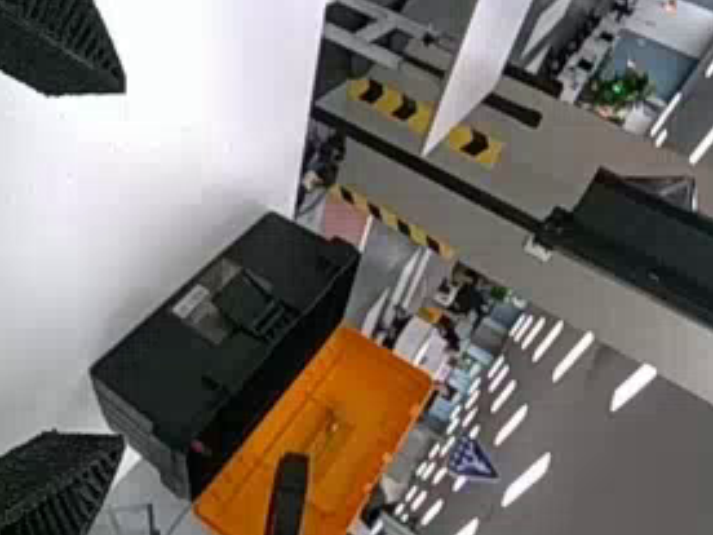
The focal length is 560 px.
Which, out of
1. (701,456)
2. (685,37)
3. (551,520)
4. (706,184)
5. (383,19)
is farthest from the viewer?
(685,37)

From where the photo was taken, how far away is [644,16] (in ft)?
34.667

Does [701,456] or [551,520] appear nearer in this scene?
[701,456]

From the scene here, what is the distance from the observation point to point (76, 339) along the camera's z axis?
1.804ft

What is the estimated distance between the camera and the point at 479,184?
8.691 feet

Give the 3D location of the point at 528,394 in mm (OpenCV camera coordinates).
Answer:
(2635, 1952, 8734)

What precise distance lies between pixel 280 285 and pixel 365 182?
7.741ft

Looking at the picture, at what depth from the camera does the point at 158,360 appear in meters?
0.608

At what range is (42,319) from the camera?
492 millimetres

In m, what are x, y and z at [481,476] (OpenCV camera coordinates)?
(1.155, 1.942, 5.238)

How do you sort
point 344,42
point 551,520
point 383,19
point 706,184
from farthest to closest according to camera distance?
1. point 551,520
2. point 706,184
3. point 383,19
4. point 344,42

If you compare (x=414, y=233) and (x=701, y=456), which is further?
(x=701, y=456)

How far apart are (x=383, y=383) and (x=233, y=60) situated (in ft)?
1.769

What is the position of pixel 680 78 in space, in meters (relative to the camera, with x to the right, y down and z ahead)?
(5.984, -3.497, 10.485)

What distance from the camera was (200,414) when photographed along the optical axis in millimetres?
571

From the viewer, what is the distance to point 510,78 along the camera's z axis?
9.250ft

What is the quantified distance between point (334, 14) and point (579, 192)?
1330 mm

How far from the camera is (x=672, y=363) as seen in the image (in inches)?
105.68

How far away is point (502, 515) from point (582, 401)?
1693 mm

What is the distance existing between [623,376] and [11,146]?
6.228 m

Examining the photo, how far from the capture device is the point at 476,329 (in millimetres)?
11139

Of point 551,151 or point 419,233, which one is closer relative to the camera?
point 551,151

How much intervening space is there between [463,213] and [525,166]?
0.385 metres
